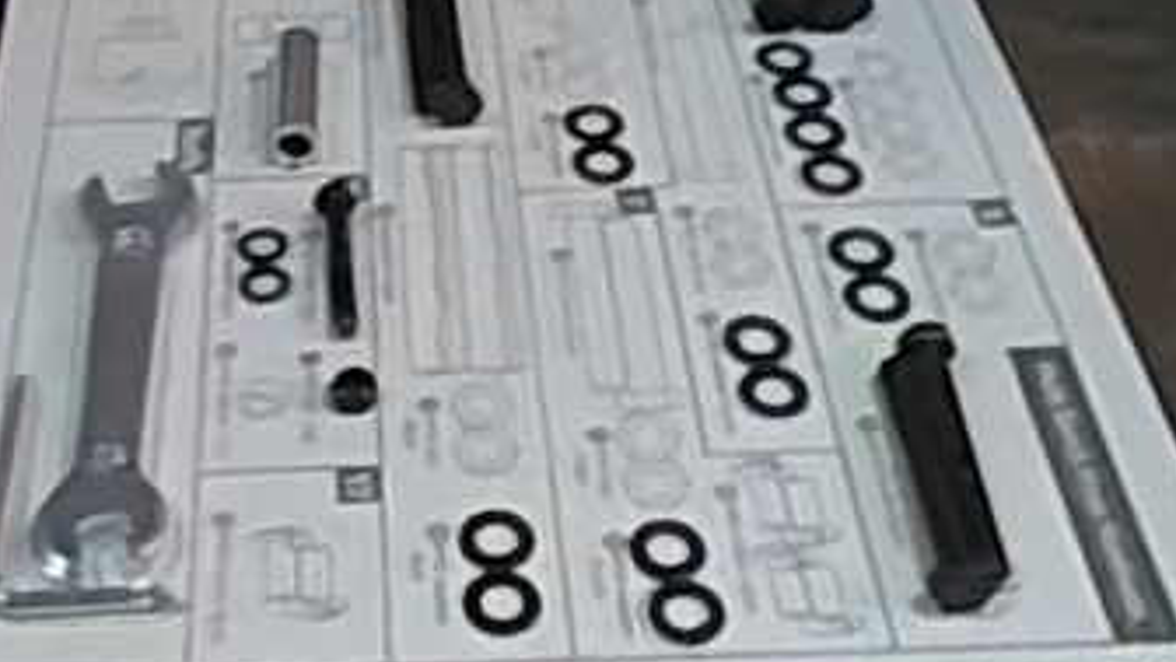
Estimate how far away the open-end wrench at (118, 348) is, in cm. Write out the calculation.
Edges: (102, 181), (69, 581)
Physical size across the line of sight ≈ 11.1 cm
Size in the image = √((102 - 69)² + (581 - 181)²) = 401 px
Focal length ≈ 2040 px
Distance from the camera = focal length · physical size / size in the image = 2040 · 11.1 / 401 = 56.5 cm
